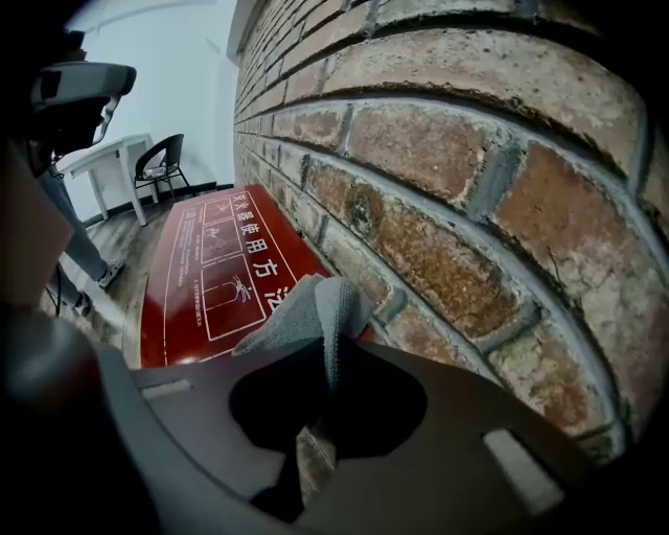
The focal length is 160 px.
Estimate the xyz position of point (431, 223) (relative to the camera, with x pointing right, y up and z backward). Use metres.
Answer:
(0.057, 0.023, -0.083)

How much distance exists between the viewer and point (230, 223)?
19.4cm

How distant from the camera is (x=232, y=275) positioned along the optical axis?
13.5 centimetres

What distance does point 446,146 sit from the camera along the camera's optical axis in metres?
0.06

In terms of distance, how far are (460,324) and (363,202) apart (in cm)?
11.3

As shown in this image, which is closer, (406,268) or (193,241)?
(406,268)

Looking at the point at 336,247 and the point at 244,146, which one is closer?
the point at 336,247

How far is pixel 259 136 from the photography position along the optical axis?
33.4 cm

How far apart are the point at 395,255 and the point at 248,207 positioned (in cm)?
23.4

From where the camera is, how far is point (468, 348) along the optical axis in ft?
0.24

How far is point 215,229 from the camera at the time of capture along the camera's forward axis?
18.1cm

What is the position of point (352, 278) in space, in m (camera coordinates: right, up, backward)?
(0.019, -0.017, -0.161)

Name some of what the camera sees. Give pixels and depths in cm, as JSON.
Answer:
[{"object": "cloth", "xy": [313, 308], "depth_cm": 11.1}]

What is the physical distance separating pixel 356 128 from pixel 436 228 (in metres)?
0.10

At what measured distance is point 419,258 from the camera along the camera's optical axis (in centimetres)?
9.5

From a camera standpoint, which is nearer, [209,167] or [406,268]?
[406,268]

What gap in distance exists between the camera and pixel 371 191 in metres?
0.11

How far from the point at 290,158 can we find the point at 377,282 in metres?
0.22
